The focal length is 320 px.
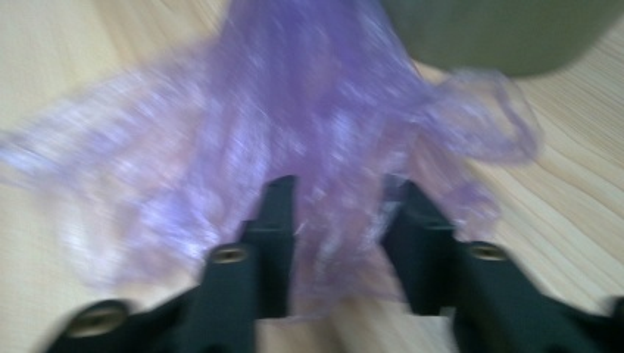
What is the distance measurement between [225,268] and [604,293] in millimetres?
133

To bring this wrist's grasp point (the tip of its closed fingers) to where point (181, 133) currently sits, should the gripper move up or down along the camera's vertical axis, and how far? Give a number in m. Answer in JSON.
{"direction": "up", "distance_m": 0.023}

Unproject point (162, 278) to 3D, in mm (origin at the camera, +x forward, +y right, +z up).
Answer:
(89, -41, -29)

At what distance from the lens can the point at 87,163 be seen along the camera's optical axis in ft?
0.37

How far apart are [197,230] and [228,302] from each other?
0.146 feet

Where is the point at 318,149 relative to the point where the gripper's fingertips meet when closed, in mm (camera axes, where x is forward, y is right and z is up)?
(2, -6, 16)

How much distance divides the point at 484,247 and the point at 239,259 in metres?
0.05

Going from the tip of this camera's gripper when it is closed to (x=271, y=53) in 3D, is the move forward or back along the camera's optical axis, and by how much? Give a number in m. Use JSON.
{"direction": "forward", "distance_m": 0.049}

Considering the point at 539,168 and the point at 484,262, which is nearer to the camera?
the point at 484,262

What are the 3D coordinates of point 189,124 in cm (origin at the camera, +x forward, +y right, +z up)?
(12.7, -4.9, 2.1)

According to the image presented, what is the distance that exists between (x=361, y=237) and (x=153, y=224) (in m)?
0.06

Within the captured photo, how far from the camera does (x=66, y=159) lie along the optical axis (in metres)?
0.11

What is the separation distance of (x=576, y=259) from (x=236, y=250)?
12.8 centimetres

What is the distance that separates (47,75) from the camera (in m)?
0.16

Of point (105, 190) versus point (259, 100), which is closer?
point (105, 190)

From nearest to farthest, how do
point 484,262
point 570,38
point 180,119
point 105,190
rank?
point 484,262 → point 105,190 → point 180,119 → point 570,38

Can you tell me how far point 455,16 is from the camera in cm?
15.1

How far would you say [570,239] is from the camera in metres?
0.12

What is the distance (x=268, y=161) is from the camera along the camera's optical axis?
112mm

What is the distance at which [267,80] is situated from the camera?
147mm

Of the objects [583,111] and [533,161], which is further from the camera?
[583,111]

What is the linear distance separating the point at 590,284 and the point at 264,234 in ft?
0.40

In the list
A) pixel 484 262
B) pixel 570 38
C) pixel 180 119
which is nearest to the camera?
pixel 484 262

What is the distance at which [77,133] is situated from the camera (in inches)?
4.89

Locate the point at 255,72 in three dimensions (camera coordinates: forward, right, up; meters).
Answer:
(0.151, -0.026, 0.049)

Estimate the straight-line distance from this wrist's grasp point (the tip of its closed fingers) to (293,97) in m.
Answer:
0.05

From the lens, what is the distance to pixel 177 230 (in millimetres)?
93
